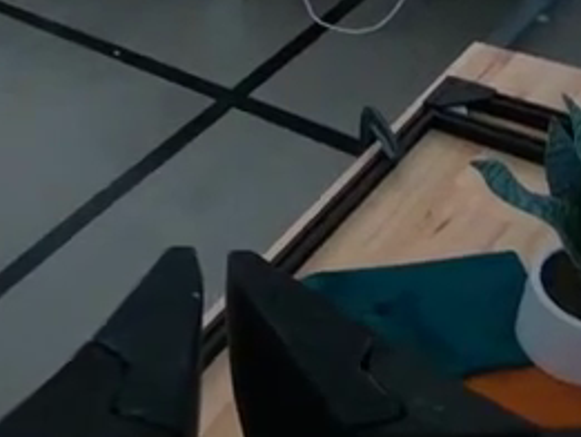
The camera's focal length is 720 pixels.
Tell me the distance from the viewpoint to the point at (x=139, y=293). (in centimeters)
It's roughly 8.6 centimeters from the lens.
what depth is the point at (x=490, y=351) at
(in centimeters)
I'd estimate 66.8 centimeters.
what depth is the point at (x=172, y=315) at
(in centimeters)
Approximately 8.2 centimeters.
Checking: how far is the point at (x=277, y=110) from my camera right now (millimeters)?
That's 2442 millimeters.
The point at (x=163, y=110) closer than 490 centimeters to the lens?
yes
